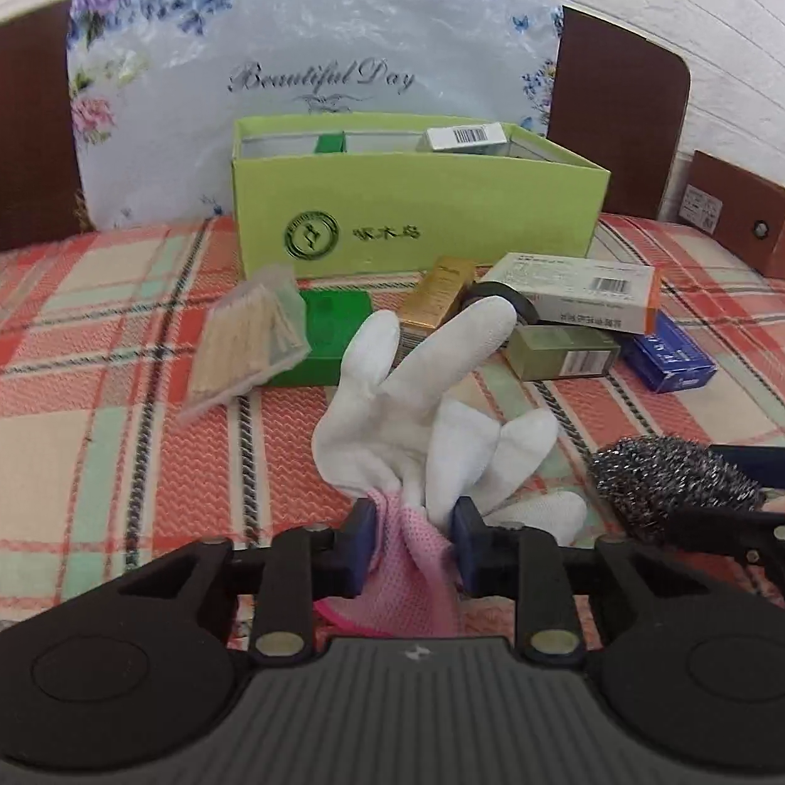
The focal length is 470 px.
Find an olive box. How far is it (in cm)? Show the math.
Pixel: (561, 352)
Edge pixels: (559, 326), (563, 379)
Apparent size = √((563 − 559)² + (379 − 326)²) = 53 px
True size ≈ 3.0 cm
Distance = focal length × true size ÷ apparent size = 470 × 3.0 ÷ 53 = 26.6 cm
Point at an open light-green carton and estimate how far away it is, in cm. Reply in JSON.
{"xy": [410, 221], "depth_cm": 29.8}
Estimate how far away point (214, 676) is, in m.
0.050
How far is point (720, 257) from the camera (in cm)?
46.8
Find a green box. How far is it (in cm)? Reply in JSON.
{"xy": [329, 333], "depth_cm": 23.3}
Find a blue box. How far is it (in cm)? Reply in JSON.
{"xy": [668, 352], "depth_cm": 26.3}
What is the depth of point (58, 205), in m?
0.333
